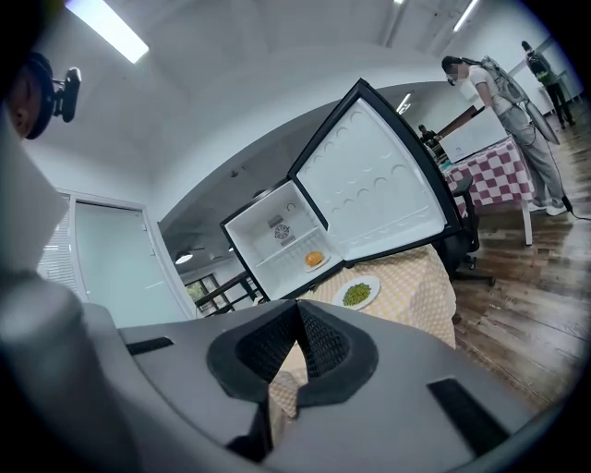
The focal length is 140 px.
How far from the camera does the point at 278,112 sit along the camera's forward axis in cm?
137.3

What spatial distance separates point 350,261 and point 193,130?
230.4cm

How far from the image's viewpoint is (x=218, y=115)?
135.6 cm

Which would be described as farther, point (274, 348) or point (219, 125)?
point (219, 125)

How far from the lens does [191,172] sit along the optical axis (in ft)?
4.633

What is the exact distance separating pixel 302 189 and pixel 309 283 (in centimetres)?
40.2

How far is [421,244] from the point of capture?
29.0 cm

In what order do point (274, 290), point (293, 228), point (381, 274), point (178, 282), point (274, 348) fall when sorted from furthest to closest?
point (178, 282)
point (293, 228)
point (274, 290)
point (381, 274)
point (274, 348)

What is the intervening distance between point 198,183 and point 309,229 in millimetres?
1515

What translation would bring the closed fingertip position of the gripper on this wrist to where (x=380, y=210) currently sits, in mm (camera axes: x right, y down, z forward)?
(252, -122, 259)

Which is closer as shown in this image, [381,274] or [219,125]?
[381,274]

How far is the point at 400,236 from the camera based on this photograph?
342mm

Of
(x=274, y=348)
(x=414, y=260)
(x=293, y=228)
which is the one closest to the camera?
(x=274, y=348)

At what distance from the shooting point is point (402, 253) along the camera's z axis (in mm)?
396

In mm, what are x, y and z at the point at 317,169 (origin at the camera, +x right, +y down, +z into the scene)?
(74, -225, 459)

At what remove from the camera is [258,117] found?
137.9 centimetres

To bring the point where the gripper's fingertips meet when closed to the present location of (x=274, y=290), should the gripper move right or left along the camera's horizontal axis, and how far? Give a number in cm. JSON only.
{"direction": "left", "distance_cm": 9.8}

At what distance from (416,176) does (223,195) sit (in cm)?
317.3

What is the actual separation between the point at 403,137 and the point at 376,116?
0.083 metres

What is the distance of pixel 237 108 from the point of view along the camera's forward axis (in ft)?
4.487

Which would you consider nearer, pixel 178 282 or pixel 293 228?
pixel 293 228

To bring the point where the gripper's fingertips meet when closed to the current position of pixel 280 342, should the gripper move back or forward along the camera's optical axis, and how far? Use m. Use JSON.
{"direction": "back", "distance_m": 0.027}

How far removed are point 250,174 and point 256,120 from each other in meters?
1.467

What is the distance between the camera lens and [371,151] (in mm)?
311

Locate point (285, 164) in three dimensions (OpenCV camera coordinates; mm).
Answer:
(-224, -1519, 2878)

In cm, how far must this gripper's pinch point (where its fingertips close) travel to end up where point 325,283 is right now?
53.5

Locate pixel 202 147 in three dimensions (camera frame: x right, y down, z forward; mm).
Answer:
(-1160, -1081, 1386)
